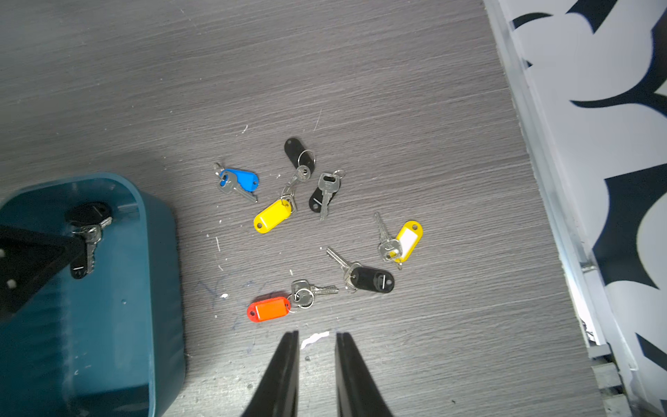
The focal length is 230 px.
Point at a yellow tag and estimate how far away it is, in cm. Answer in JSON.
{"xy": [272, 215], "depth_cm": 27.3}
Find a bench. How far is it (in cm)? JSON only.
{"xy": [433, 108], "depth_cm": 29.0}
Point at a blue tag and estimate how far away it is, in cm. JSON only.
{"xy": [239, 179], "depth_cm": 28.7}
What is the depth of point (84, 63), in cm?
33.1
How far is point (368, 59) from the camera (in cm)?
30.4
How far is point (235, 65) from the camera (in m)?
0.314
